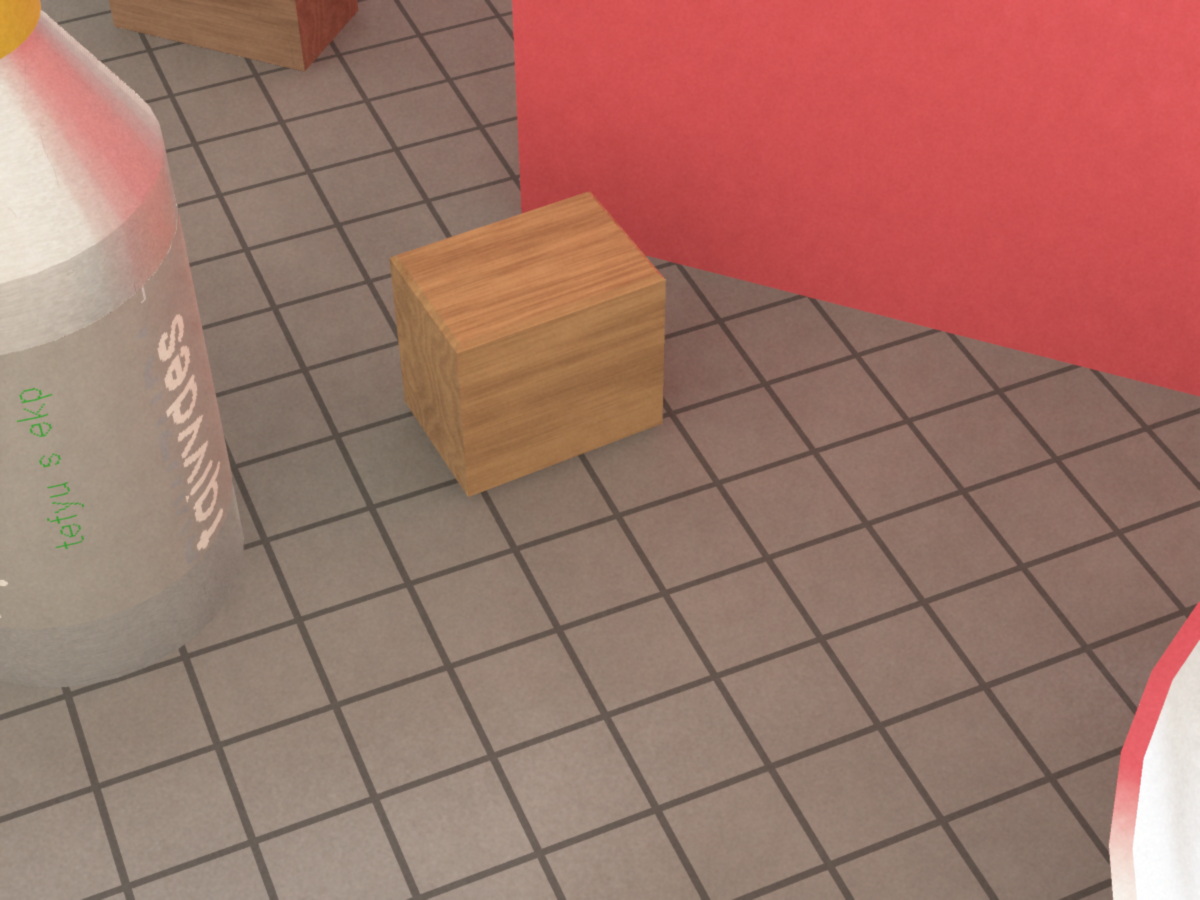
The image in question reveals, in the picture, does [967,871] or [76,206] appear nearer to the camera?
[76,206]

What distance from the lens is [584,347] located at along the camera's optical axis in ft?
1.090

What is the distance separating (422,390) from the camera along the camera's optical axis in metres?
0.346

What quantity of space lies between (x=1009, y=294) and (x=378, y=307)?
121 mm

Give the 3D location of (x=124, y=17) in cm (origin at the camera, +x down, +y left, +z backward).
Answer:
(-9.9, 10.9, -44.6)

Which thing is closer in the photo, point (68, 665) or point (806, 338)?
point (68, 665)

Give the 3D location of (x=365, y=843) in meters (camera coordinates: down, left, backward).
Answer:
(0.059, 0.035, -0.294)

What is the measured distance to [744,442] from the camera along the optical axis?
354 mm

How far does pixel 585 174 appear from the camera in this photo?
382 millimetres

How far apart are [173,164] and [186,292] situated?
0.131 metres

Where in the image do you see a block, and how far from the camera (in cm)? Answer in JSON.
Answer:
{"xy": [530, 340], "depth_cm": 32.5}

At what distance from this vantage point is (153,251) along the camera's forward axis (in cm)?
27.5

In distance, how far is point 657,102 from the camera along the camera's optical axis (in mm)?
364

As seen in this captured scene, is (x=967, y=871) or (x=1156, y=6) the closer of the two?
(x=967, y=871)

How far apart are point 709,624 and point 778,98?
0.322 feet

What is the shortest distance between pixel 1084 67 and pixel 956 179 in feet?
0.111

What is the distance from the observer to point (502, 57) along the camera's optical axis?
0.440 m

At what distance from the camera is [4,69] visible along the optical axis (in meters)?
0.253
